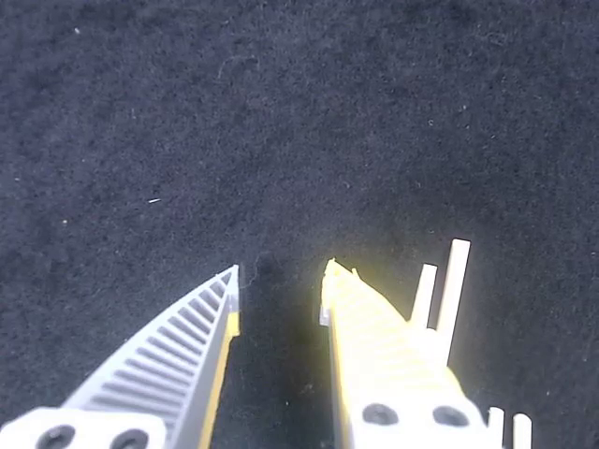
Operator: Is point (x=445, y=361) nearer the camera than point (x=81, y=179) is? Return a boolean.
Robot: false
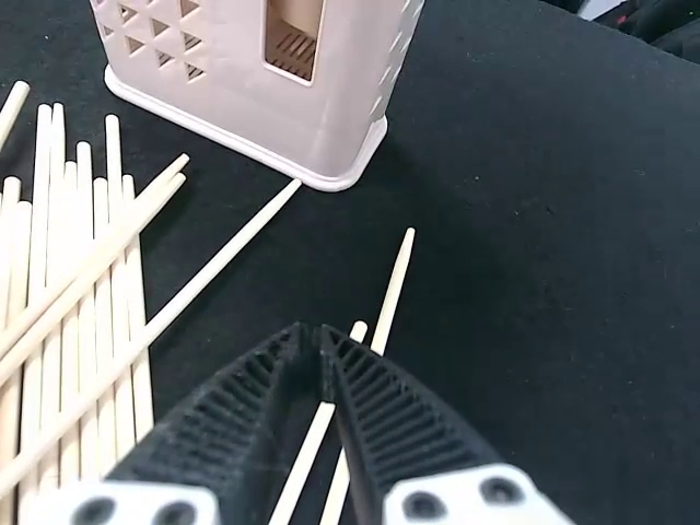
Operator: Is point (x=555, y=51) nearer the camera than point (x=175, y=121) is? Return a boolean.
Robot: false
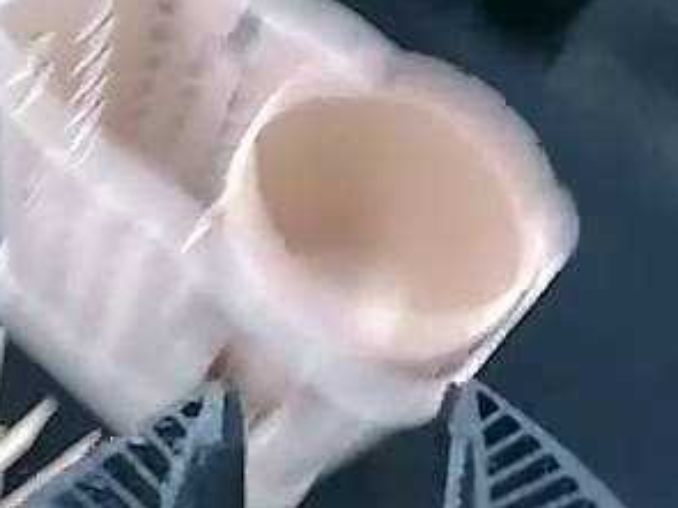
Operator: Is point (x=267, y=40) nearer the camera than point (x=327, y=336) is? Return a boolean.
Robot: false
